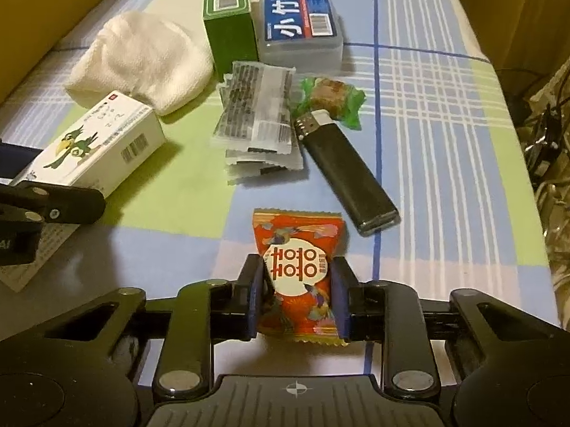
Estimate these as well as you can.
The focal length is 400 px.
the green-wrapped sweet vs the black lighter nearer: The black lighter
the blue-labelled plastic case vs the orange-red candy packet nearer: The orange-red candy packet
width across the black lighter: 0.9 inches
